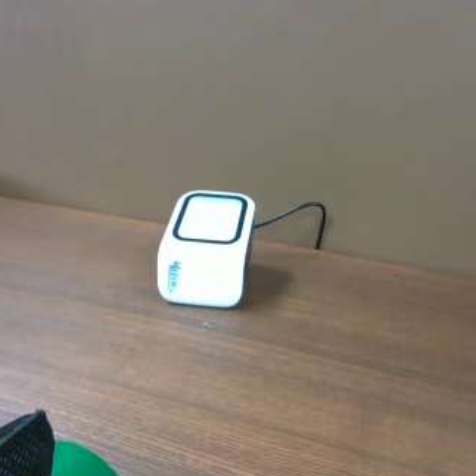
Suppose the picture is rotated 360 degrees. Which side of the gripper would the white scanner then be on, right or left?
Answer:
Left.
Measuring the gap starting at the gripper and ending at the white scanner, which direction would the ruler point, from the camera's view, left or right?
Answer:
Left.
